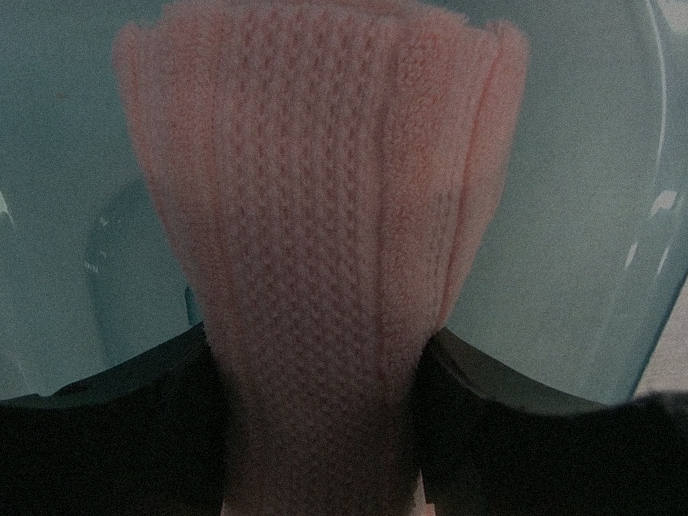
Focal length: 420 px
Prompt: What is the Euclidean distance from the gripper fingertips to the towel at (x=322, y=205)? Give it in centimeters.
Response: approximately 7.6cm

